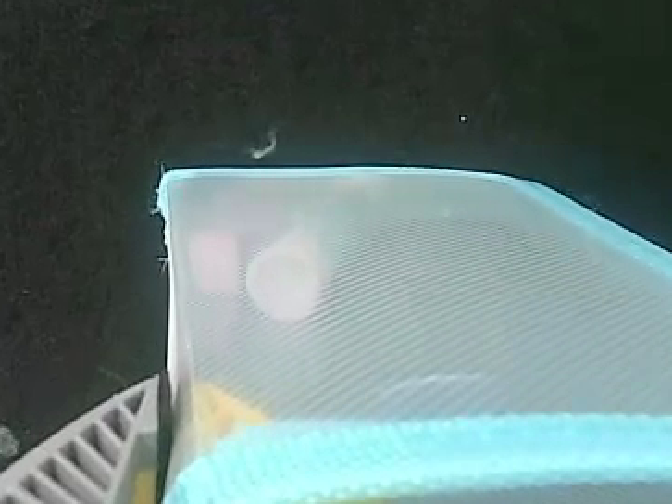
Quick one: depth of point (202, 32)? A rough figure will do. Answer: 29 cm
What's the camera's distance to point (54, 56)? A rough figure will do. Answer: 28 cm
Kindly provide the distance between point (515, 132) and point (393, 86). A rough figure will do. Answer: 4 cm
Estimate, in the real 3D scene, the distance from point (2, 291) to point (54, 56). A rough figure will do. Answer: 8 cm
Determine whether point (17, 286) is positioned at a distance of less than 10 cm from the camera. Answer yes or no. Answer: no
